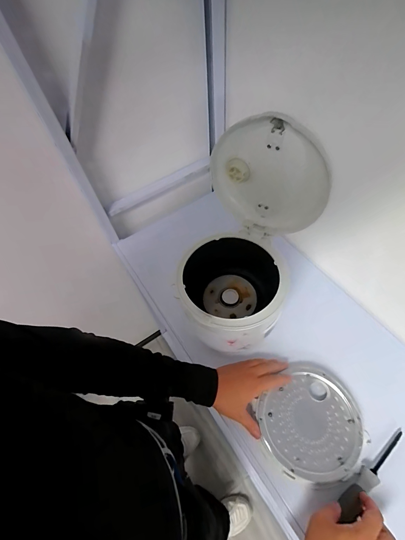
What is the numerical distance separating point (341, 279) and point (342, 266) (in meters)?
0.036

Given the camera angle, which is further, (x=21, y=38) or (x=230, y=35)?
(x=230, y=35)

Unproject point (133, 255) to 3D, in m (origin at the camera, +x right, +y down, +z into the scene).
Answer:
(-0.221, -0.047, 0.876)

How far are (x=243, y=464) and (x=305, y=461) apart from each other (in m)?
0.959

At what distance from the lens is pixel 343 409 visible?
1.732 feet

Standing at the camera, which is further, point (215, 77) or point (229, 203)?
point (215, 77)

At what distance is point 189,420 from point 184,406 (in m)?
0.070

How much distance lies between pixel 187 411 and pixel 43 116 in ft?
4.557

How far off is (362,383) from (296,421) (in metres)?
0.238

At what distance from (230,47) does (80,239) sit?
63.4 cm

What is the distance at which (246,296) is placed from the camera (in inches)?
23.51

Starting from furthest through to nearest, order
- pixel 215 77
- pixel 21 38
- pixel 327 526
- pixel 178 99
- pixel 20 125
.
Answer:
pixel 178 99, pixel 215 77, pixel 20 125, pixel 21 38, pixel 327 526

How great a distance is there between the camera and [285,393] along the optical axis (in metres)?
0.551

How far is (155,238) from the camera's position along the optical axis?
34.86 inches

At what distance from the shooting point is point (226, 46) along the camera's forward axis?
57.8cm

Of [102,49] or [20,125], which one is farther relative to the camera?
[20,125]

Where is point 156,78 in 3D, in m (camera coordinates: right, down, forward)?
(-0.112, -0.462, 0.658)

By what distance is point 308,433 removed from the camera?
512 millimetres

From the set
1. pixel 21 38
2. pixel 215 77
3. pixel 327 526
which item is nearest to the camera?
pixel 327 526

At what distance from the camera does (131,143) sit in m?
0.839

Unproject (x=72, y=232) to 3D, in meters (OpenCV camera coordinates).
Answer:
(-0.393, -0.114, 0.826)

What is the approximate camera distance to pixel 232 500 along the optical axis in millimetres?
1206

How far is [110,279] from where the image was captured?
89.1 cm
